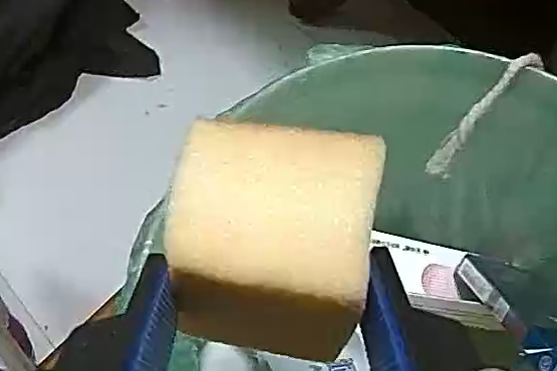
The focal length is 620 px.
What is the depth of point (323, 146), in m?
0.12
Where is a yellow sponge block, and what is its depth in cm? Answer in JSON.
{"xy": [272, 211], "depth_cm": 11.4}
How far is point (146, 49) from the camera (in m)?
1.28
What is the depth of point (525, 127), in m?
0.28
